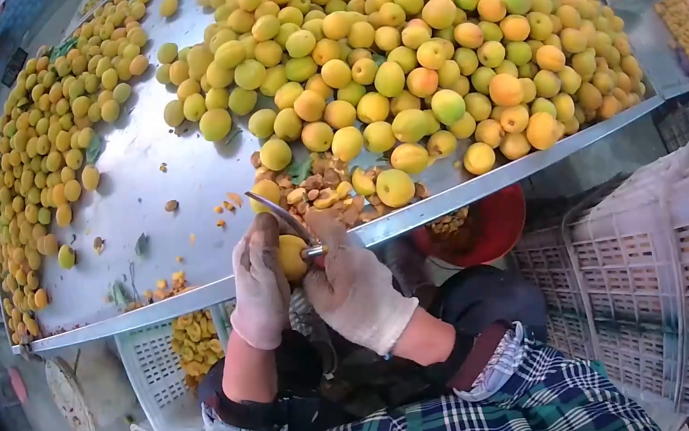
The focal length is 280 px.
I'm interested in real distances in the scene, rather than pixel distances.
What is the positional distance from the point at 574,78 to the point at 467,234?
454 millimetres

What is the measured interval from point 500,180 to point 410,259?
38.8 cm

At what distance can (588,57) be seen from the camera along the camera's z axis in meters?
0.284

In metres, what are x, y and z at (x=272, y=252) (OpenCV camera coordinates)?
(-0.061, 0.032, 0.232)

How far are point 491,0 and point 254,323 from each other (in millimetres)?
496

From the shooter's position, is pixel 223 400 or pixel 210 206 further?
pixel 210 206

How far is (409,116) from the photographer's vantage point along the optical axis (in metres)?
0.327

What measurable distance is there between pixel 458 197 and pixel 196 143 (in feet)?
1.332

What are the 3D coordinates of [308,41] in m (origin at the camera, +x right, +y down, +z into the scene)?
(-0.056, -0.237, 0.336)

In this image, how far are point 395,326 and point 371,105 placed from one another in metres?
0.278

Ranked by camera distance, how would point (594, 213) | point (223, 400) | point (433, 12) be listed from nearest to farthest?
point (223, 400) → point (433, 12) → point (594, 213)

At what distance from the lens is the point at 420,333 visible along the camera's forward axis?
23.7 cm

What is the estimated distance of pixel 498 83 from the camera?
305 millimetres

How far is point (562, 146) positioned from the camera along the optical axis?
1.074ft

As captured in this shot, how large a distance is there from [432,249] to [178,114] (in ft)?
2.010

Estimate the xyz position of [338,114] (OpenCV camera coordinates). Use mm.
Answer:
(-10, -134, 361)

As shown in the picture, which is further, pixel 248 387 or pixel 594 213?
pixel 594 213

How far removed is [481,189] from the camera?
1.060 feet

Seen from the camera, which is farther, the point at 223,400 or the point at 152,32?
the point at 152,32

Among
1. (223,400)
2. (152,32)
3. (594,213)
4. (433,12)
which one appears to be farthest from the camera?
(152,32)

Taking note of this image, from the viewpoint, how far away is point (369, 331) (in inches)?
9.19

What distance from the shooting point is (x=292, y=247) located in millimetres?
254

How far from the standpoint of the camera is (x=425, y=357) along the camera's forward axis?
0.758 feet
